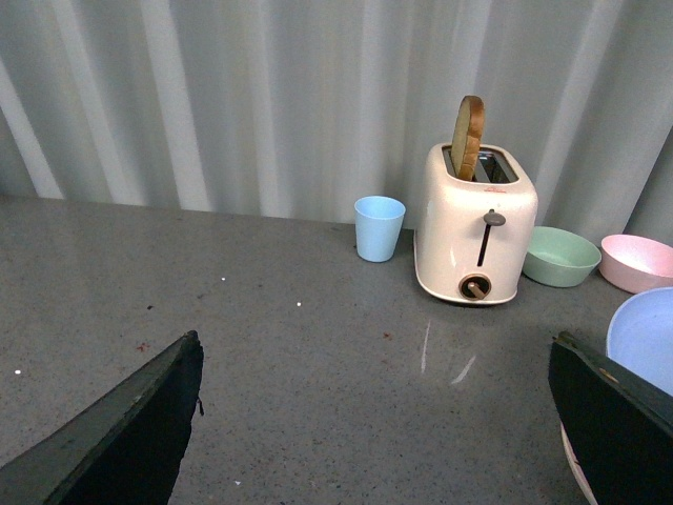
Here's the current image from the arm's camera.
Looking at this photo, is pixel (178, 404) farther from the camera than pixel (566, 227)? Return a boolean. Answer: False
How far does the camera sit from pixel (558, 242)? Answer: The camera is 68.4 cm from pixel (558, 242).
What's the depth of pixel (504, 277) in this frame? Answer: Its depth is about 52.8 cm.
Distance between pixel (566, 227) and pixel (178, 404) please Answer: Roughly 79.1 cm in a straight line.
